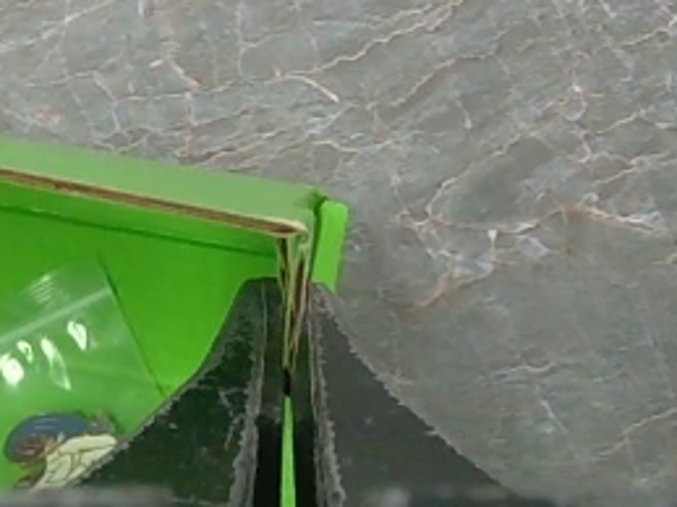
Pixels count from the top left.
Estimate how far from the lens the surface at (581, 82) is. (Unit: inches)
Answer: About 9.5 in.
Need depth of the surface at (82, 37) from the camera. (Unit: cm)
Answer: About 24.7 cm.
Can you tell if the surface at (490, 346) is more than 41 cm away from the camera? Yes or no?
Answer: No.
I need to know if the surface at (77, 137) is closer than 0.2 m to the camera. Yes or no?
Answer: No.
